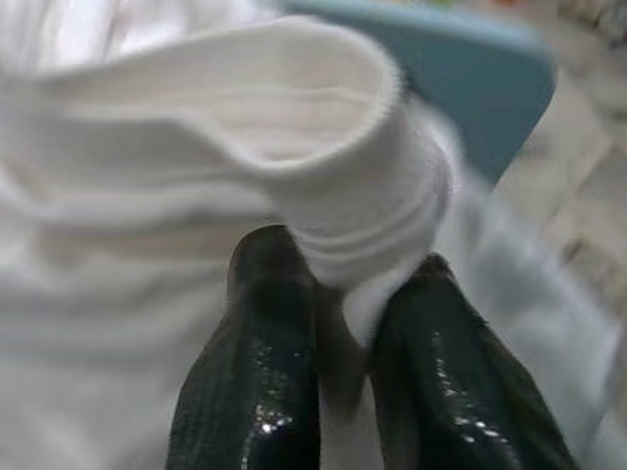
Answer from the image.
Query: Between the spot at pixel (26, 349) and the spot at pixel (334, 266), what's closest to the camera?
Result: The spot at pixel (334, 266).
Query: distance from camera to the spot at pixel (145, 162)?
Result: 3.6 inches.
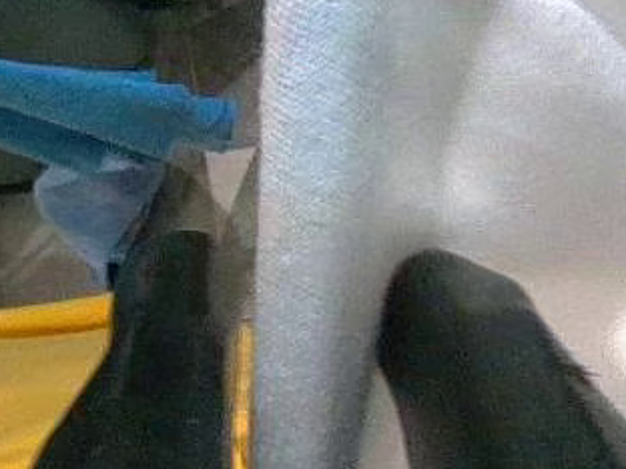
Query: Between the spot at pixel (492, 129) and the spot at pixel (464, 387), what's closest to the camera?
Result: The spot at pixel (464, 387).
Query: distance from camera to the spot at pixel (588, 103)?
Result: 4.0 inches.
